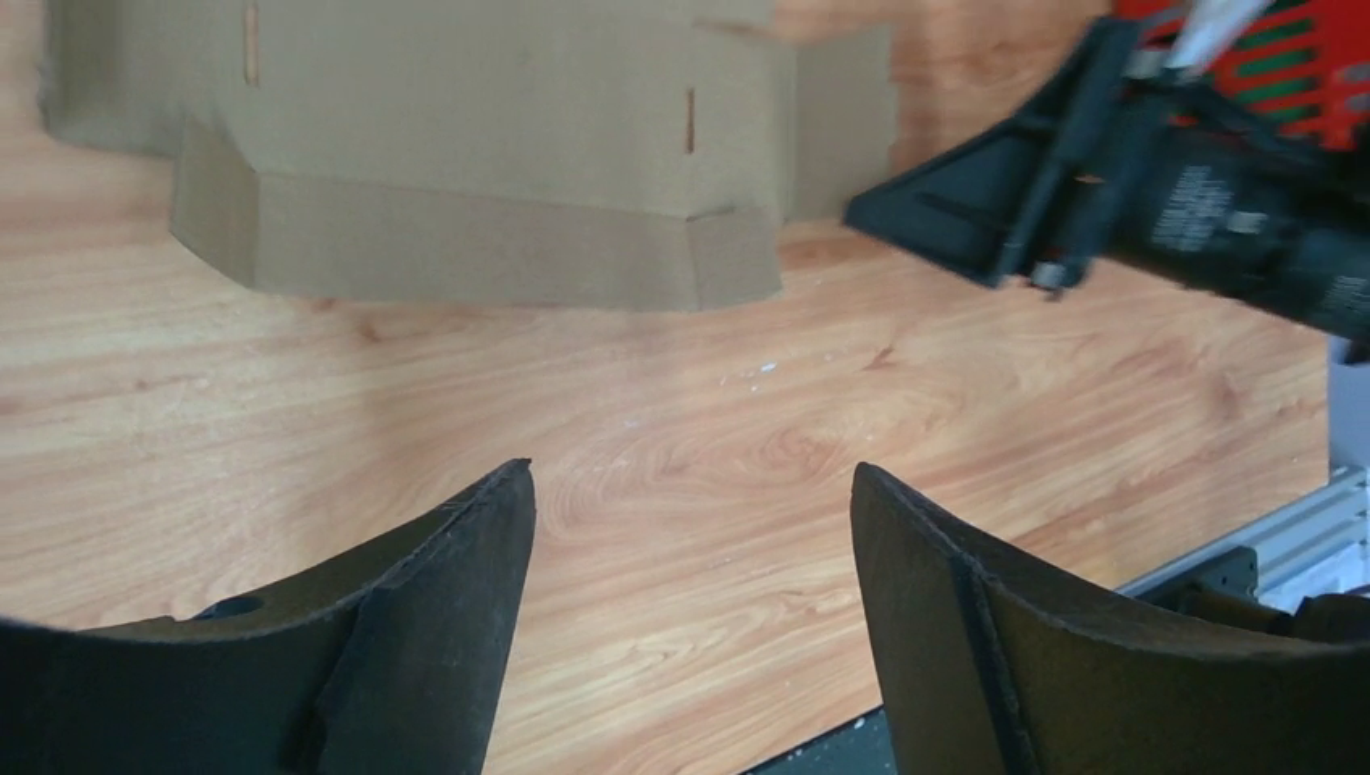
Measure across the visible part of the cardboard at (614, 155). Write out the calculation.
Physical span ≈ 31.3 cm
Opposite edges: (175, 155), (887, 155)
Span in pixels = 887 − 175 = 712 px
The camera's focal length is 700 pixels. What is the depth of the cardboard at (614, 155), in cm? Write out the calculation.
Depth = focal length × physical span / span in pixels = 700 × 31.3 / 712 = 30.8 cm
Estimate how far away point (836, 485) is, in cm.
38.3
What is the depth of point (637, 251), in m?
0.323
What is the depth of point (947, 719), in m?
0.093
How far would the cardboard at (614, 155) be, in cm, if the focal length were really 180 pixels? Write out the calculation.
Depth = focal length × physical span / span in pixels = 180 × 31.3 / 712 = 7.9 cm
